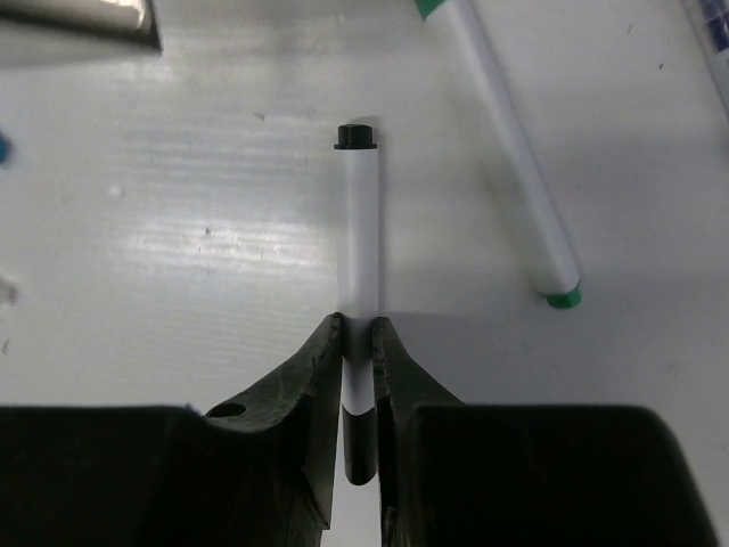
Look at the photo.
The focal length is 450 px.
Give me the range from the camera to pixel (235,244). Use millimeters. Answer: approx. 150 mm
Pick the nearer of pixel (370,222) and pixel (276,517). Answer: pixel (276,517)
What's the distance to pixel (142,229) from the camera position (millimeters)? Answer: approx. 152 mm
